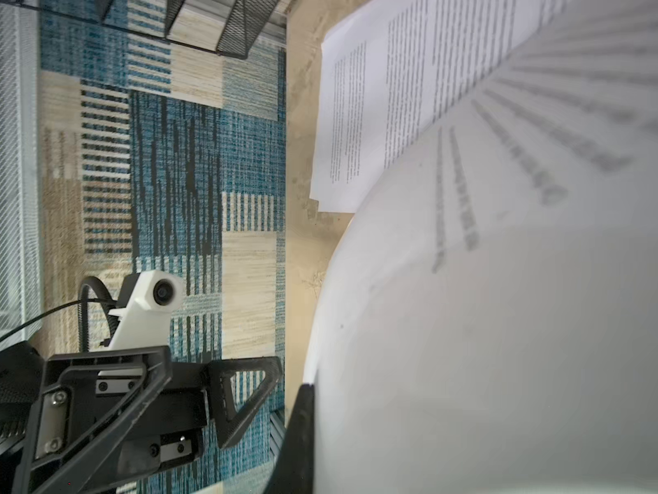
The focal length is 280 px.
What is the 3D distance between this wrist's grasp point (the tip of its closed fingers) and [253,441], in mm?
606

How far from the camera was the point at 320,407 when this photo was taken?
8.1 centimetres

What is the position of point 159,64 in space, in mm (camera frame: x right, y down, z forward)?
(-283, -285, 445)

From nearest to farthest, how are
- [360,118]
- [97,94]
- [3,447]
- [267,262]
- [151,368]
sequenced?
[151,368]
[3,447]
[360,118]
[97,94]
[267,262]

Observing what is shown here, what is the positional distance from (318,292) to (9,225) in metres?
0.413

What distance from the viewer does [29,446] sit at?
0.128m

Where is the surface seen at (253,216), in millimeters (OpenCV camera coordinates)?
(-150, -57, 545)

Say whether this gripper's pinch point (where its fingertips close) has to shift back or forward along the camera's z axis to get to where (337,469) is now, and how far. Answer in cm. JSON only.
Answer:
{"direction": "back", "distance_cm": 3.3}

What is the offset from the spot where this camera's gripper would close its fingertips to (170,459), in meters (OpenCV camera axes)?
(-0.112, 0.099, 0.108)

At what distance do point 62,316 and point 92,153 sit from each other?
0.773ft

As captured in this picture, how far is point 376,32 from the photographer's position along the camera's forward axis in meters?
0.296

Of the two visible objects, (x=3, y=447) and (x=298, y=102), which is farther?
(x=298, y=102)

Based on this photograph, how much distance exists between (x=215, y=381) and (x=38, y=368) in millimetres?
139

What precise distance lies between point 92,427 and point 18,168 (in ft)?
1.290

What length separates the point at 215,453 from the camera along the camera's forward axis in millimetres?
538

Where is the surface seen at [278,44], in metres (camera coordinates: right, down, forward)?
(-0.099, -0.368, 0.531)

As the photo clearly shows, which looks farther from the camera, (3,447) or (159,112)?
(159,112)

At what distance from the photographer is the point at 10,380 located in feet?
0.628

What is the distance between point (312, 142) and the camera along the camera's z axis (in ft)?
1.366

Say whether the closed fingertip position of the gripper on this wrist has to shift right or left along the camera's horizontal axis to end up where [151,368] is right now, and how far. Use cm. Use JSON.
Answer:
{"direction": "left", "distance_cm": 8.7}

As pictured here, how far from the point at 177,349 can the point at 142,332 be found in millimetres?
309

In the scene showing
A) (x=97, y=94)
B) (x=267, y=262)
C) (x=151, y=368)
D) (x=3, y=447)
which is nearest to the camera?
(x=151, y=368)

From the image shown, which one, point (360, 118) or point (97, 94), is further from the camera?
point (97, 94)

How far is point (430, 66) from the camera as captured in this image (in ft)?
0.797

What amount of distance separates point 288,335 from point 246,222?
0.216 m

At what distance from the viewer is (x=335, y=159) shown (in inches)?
14.39

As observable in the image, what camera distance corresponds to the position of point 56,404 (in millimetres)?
140
